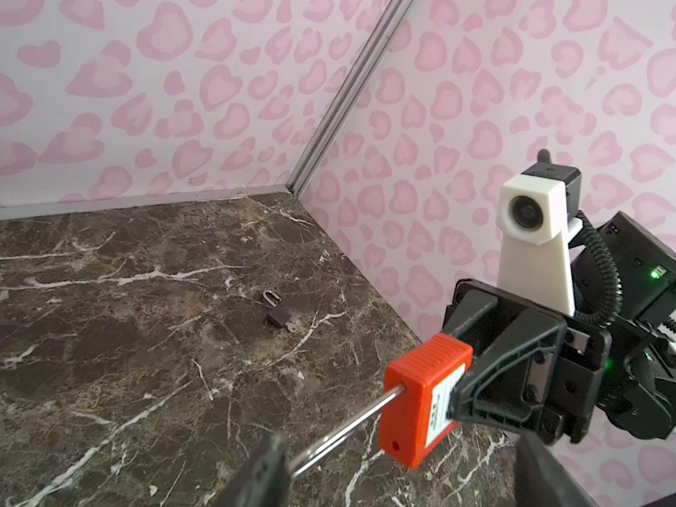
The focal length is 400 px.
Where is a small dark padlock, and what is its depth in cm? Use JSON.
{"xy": [279, 316], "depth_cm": 61.7}
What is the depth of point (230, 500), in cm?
7.2
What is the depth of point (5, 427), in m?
0.345
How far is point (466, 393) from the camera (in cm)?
19.0
